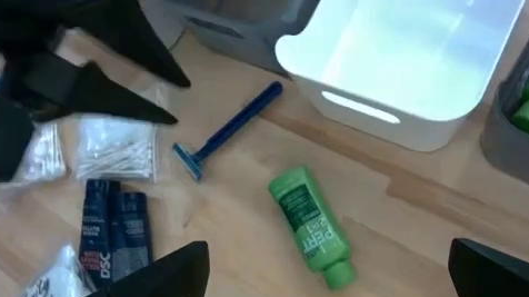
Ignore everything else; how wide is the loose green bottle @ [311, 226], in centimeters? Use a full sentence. The width of the loose green bottle @ [311, 226] is 3.4 cm.
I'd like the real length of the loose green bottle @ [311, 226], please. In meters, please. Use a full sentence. The estimate for the length of the loose green bottle @ [311, 226] is 0.098 m.
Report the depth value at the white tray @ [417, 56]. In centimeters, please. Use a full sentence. The white tray @ [417, 56] has a depth from the camera of 30.8 cm.
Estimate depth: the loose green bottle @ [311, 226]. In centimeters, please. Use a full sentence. The camera sees the loose green bottle @ [311, 226] at a depth of 27.2 cm.
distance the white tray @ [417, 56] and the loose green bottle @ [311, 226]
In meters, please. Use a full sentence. Taking depth into account, the white tray @ [417, 56] and the loose green bottle @ [311, 226] are 0.172 m apart.
